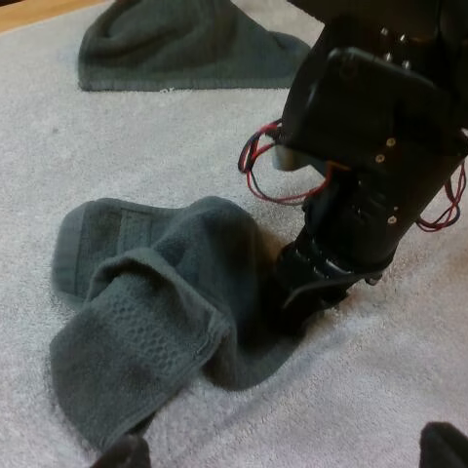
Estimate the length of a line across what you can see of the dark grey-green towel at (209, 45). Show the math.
True size ~ 23.9 cm
Edges: (81, 45), (306, 45)
Size in pixels = 306 - 81 = 225 px
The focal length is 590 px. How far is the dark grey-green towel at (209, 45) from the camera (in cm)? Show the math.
Depth = focal length * true size / size in pixels = 590 * 23.9 / 225 = 62.7 cm
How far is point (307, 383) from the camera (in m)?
0.409
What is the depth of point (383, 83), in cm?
26.7
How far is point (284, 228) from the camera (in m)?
0.494
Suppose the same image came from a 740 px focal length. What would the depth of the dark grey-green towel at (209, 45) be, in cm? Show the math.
Depth = focal length * true size / size in pixels = 740 * 23.9 / 225 = 78.6 cm
